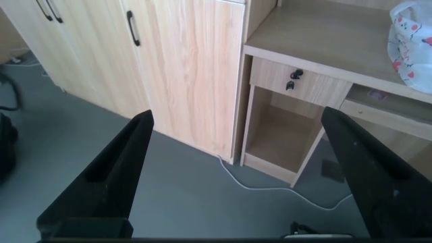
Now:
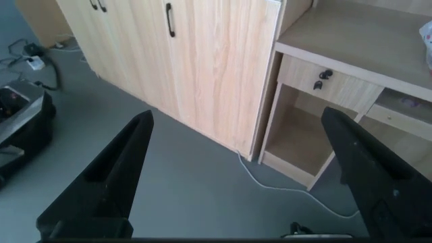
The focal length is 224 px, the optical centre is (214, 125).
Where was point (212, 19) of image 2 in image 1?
[177, 25]
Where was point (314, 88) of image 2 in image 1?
[287, 88]
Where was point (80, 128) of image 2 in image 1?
[48, 149]
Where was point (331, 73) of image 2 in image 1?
[301, 73]
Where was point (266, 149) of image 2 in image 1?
[246, 151]
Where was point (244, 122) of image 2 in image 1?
[221, 127]
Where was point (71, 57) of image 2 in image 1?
[31, 72]
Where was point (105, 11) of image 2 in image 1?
[61, 21]
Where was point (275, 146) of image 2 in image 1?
[255, 147]
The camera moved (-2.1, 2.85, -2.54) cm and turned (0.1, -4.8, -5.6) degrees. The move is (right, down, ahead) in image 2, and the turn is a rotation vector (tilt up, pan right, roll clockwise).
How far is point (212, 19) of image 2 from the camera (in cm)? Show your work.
Match in image 1: (177, 25)
Lens distortion: small
Without the rotation = (177, 25) rotated by (-0.1, 4.8, 5.6) degrees = (206, 24)
Parallax in x = 206 − 212 = -6 px, too small to triangulate
Estimated depth ≈ 72.6 cm
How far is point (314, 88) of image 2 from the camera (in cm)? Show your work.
Match in image 1: (287, 88)
Lens distortion: small
Without the rotation = (287, 88) rotated by (-0.1, 4.8, 5.6) degrees = (312, 96)
Parallax in y = 96 − 88 = 8 px, too small to triangulate
Estimated depth ≈ 67.3 cm
